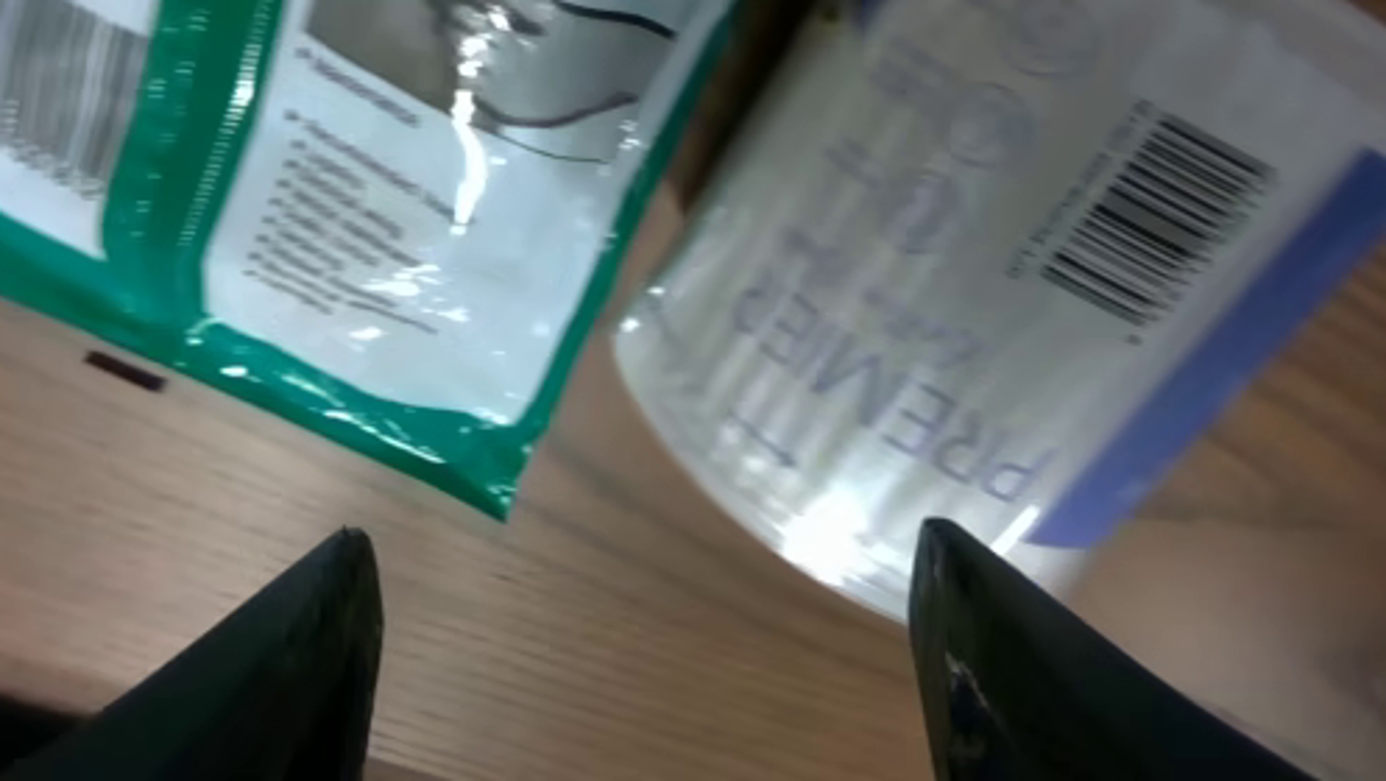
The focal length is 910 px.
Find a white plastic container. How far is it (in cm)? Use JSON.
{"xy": [1094, 140], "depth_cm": 9.4}
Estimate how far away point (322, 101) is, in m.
0.137
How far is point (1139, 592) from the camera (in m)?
0.222
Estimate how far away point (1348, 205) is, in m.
0.094
